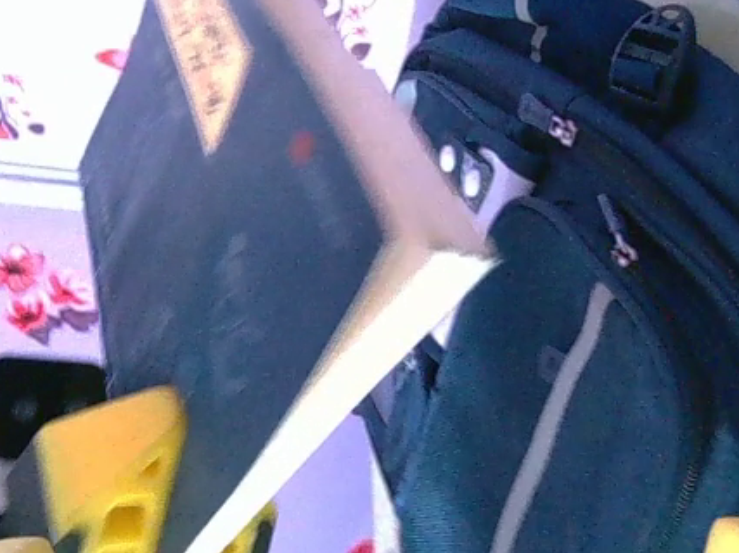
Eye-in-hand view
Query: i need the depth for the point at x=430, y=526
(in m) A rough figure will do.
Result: 0.35 m.
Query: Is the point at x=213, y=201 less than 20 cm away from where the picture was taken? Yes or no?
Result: Yes.
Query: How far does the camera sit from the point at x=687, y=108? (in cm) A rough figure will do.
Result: 25 cm.
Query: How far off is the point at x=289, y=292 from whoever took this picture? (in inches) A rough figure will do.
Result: 5 in.
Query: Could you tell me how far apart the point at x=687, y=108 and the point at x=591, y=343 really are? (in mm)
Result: 94 mm.
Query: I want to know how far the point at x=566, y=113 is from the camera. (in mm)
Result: 291 mm.
